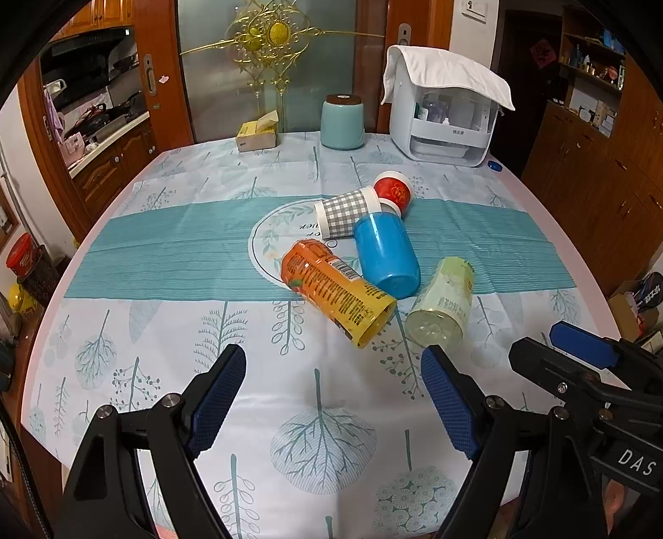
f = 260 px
Of the towel-draped white organizer seen at (447,116) and the spot at (256,427), the more distant from the viewpoint is the towel-draped white organizer seen at (447,116).
The camera depth at the yellow tissue box seen at (257,135) is 57.7 cm.
The estimated depth of the spot at (395,142) from the camera is 61.8 cm.
The spot at (266,239) sits deeper in the scene than the spot at (386,415), by 15.7 cm.
The brown lid seen at (344,100) sits 52.4 cm from the camera.
The spot at (196,314) is at a depth of 28.8 cm.
